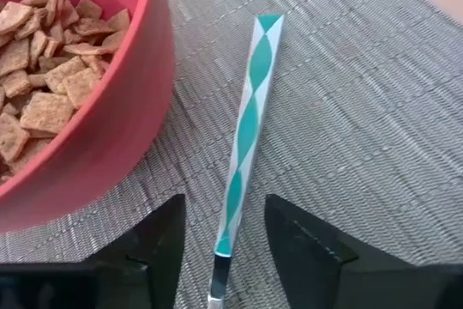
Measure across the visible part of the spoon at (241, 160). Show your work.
Physical size: about 1.0 cm
Endpoints: (230, 158), (253, 163)
Size in the image = sqrt((253 - 230)^2 + (163 - 158)^2) = 24 px
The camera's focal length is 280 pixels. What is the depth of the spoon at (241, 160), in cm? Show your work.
Distance from the camera = focal length * physical size / size in the image = 280 * 1.0 / 24 = 11.7 cm
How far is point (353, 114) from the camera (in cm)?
11.8
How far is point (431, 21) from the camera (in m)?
0.122
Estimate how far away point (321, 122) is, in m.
0.121
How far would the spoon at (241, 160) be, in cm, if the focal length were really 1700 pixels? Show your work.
Distance from the camera = focal length * physical size / size in the image = 1700 * 1.0 / 24 = 70.8 cm
